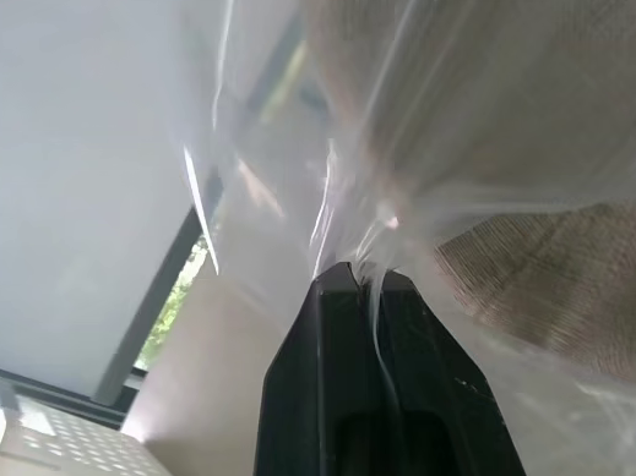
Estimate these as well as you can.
Query: In this photo, does point column 553, row 271 lie less than 20 cm from the point the shot was taken from? (Y/N)
Result: Y
Query: From where this photo was taken, how far away is point column 407, row 408? Use cm.
Result: 6.0
Query: Length of the straight line joining point column 407, row 408 and point column 262, row 410? Use cm.
Result: 1.9
